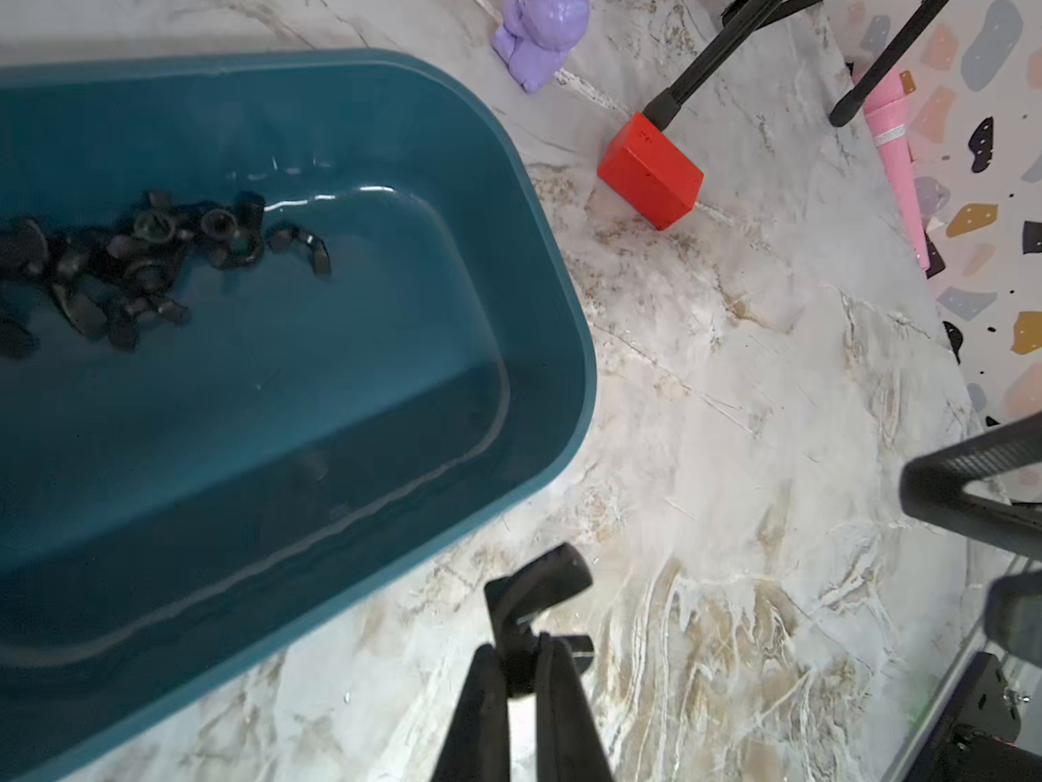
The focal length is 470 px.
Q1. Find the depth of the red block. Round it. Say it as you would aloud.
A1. Eleven inches.

